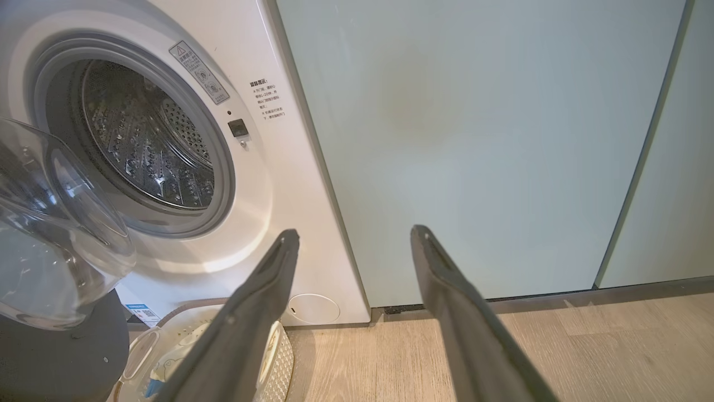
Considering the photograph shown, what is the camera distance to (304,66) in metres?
0.296

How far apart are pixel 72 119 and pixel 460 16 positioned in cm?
58.4

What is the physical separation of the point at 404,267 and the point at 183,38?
443 mm

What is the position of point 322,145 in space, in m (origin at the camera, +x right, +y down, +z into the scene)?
(-0.042, -0.073, 0.348)

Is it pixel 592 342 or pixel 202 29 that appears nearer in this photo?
pixel 202 29

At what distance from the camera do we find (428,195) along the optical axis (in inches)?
14.90

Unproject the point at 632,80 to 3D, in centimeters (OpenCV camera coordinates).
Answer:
(30.3, -13.3, 27.5)

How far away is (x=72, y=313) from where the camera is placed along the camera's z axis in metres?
0.294

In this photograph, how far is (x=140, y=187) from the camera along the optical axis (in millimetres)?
511

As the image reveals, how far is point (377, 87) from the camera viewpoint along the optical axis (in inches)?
11.96

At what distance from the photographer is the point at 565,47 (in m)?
0.265

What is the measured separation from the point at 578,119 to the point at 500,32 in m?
0.142

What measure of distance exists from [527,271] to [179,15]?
0.599 m

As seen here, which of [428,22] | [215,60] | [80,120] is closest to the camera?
[428,22]

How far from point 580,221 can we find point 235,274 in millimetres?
583

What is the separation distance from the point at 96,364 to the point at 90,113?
1.264 feet

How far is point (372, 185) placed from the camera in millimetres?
376

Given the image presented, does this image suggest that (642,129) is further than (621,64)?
Yes

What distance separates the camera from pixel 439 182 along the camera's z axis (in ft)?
1.201

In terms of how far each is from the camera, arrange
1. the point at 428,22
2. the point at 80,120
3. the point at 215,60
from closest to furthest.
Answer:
the point at 428,22 → the point at 215,60 → the point at 80,120

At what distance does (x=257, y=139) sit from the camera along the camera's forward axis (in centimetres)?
36.3

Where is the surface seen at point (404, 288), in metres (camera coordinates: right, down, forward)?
(0.091, 0.160, 0.497)

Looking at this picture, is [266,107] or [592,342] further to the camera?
[592,342]
